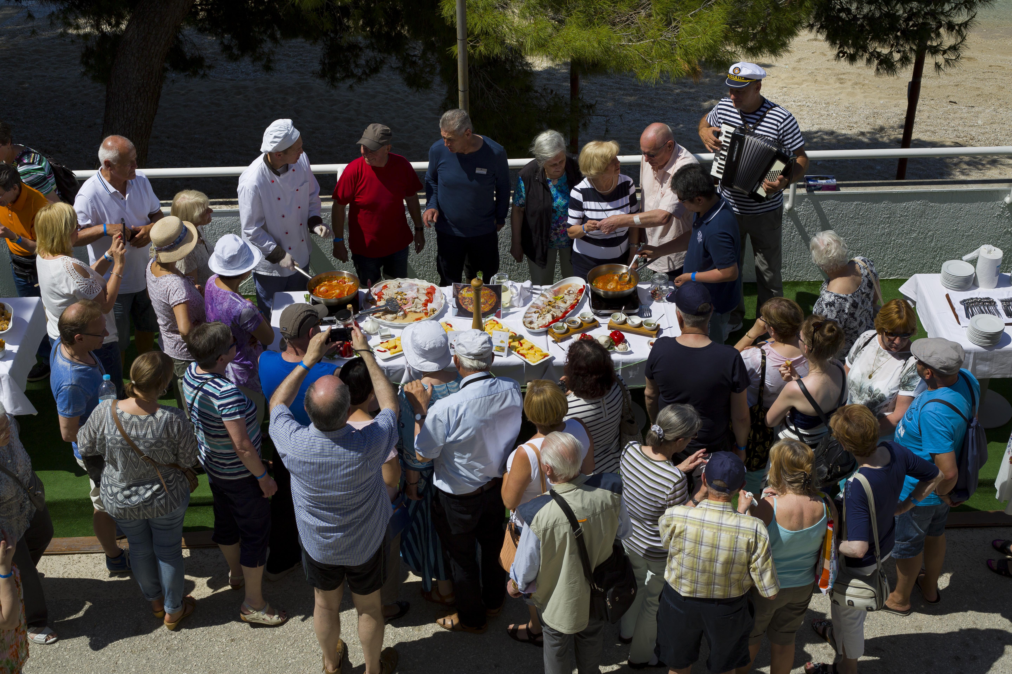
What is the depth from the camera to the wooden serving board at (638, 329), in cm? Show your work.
Opposite edges: (608, 325), (662, 330)
Physical size across the view ≈ 33.5 cm
Size in pixels = √((662 − 608)² + (330 − 325)²) = 54 px
Focal length ≈ 870 px
Depth = focal length × physical size / size in pixels = 870 × 33.5 / 54 = 539.7 cm
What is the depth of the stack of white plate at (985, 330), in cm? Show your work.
Opposite edges: (967, 330), (1003, 329)
Physical size across the view ≈ 21.9 cm
Size in pixels = √((1003 − 967)² + (330 − 329)²) = 36 px
Depth = focal length × physical size / size in pixels = 870 × 21.9 / 36 = 529.2 cm
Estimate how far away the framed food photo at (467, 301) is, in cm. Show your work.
Opposite edges: (452, 297), (501, 297)
Physical size across the view ≈ 31.5 cm
Size in pixels = 501 − 452 = 49 px
Depth = focal length × physical size / size in pixels = 870 × 31.5 / 49 = 559.3 cm
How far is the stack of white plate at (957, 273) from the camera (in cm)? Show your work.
Opposite edges: (940, 273), (974, 273)
Physical size across the view ≈ 22.8 cm
Size in pixels = 974 − 940 = 34 px
Depth = focal length × physical size / size in pixels = 870 × 22.8 / 34 = 583.4 cm
